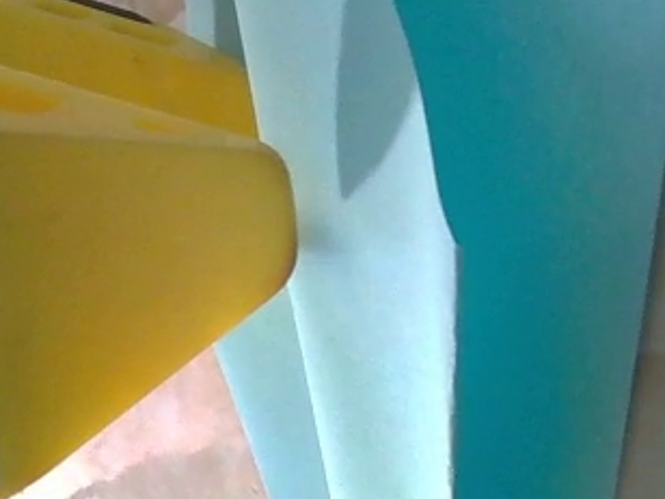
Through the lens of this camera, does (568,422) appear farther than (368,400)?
No

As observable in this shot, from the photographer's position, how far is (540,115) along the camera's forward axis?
8.6cm

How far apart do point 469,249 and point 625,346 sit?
0.074ft

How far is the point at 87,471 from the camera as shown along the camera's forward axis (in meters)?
0.25

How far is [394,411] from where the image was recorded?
114 mm

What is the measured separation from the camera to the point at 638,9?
7.6 cm

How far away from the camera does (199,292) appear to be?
0.09m

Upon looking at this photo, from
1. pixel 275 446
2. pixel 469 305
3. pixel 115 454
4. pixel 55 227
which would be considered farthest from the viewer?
pixel 115 454

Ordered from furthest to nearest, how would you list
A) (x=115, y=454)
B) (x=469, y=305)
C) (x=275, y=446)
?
(x=115, y=454) > (x=275, y=446) > (x=469, y=305)

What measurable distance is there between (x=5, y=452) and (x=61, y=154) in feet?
0.09

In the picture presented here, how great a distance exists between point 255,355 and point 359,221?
43 mm

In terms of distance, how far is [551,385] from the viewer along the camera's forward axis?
9.0 cm

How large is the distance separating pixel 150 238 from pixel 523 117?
3.9 centimetres

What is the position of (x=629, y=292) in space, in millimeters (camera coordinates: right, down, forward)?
(29, 4, 81)

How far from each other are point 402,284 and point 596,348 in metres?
0.03

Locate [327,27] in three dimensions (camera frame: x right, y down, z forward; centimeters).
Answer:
(0.0, -2.9, 11.5)

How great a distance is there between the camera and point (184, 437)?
186mm

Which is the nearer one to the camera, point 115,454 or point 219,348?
point 219,348

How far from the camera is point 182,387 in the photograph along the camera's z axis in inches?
7.17

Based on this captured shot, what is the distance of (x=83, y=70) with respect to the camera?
12.2 cm

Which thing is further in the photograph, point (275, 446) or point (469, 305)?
point (275, 446)

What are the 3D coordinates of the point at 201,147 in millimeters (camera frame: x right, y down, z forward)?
(-12, -10, 83)

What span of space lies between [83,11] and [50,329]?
69mm
